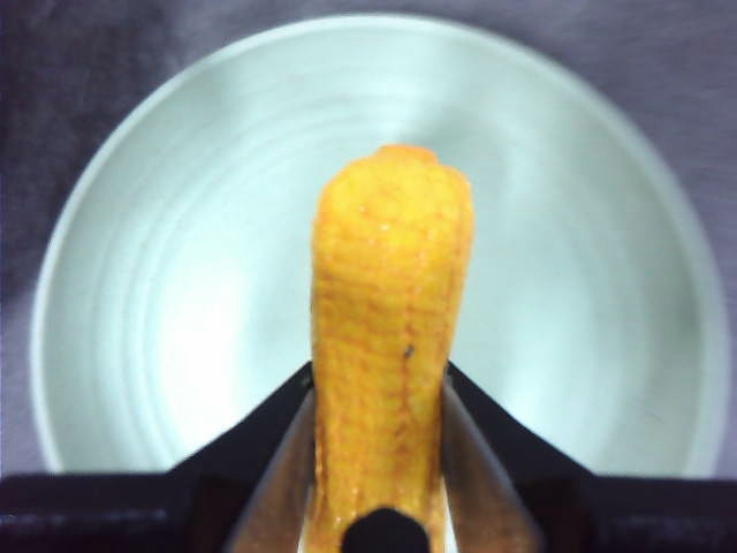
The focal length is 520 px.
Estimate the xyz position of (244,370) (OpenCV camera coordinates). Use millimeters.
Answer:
(-45, 32, 176)

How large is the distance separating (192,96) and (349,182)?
0.08 metres

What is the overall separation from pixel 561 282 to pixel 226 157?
11.7 centimetres

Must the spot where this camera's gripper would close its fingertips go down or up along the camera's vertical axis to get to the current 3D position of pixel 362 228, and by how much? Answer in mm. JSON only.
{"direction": "up", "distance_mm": 35}

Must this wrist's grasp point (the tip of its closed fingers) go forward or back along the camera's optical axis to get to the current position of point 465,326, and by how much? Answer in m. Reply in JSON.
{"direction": "forward", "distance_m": 0.042}

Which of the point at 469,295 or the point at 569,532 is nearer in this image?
the point at 569,532

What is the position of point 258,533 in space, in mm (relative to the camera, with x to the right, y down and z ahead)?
(-19, 41, 83)

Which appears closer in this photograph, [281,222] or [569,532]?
[569,532]

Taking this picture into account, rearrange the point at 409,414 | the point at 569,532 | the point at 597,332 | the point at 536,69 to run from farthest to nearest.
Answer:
1. the point at 597,332
2. the point at 536,69
3. the point at 409,414
4. the point at 569,532

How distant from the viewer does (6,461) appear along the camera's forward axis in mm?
181

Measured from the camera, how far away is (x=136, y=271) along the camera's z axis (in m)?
0.17

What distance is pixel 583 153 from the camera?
16.0cm

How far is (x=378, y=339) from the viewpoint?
0.10 metres

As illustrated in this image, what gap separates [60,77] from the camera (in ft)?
0.58

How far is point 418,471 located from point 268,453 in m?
0.04

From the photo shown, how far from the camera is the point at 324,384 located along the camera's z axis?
0.11 m

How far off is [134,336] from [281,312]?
48mm

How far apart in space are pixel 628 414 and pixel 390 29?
14.2cm

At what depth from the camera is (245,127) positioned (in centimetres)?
16.4

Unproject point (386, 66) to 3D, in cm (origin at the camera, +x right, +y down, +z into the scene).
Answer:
(0.3, -6.4, 15.8)

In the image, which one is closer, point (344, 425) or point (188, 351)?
point (344, 425)

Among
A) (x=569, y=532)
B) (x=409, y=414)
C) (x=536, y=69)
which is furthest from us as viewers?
(x=536, y=69)

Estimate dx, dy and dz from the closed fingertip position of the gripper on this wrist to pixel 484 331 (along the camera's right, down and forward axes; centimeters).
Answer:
(3.6, -0.7, 4.2)

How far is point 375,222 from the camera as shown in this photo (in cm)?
10.1

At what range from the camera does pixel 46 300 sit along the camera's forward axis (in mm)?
153

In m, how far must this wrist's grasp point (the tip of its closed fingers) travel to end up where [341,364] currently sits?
0.03

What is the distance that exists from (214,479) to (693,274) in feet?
0.48
